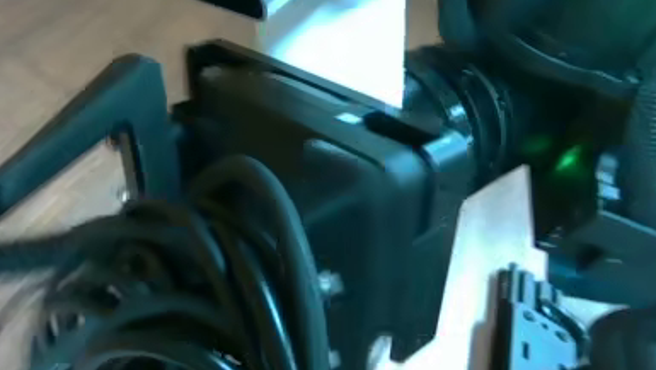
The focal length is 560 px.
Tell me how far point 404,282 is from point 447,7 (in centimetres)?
9.2

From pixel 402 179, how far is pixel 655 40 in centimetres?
9.5

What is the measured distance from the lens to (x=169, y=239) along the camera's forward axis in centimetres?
9.7

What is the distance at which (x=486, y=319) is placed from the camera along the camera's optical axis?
483mm

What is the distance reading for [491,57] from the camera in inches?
6.75

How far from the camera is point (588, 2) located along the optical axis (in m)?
0.150

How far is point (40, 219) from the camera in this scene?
1.116 feet

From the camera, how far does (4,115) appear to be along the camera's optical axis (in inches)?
14.42

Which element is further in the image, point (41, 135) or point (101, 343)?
point (41, 135)

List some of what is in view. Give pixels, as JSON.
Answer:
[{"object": "cables", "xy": [218, 352]}]

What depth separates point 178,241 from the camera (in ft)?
0.312

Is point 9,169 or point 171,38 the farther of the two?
point 171,38

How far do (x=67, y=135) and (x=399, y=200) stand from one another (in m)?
0.085

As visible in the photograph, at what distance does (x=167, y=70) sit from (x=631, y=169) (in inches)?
14.75

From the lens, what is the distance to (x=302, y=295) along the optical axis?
0.084m

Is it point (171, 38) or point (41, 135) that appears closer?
point (41, 135)

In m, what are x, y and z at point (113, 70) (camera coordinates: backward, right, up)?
(-0.150, -0.059, 0.031)

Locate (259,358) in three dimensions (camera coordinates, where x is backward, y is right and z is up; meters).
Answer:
(-0.080, -0.010, -0.026)
